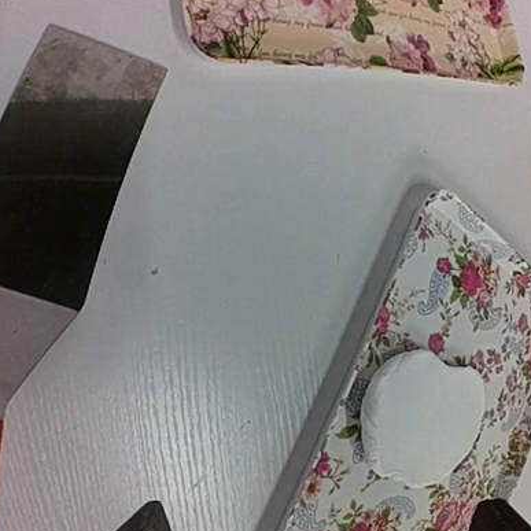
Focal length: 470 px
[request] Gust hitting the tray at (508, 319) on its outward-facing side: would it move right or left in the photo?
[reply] left
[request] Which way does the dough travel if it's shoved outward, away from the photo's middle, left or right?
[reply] right
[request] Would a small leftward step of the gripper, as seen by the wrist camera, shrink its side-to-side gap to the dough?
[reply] no
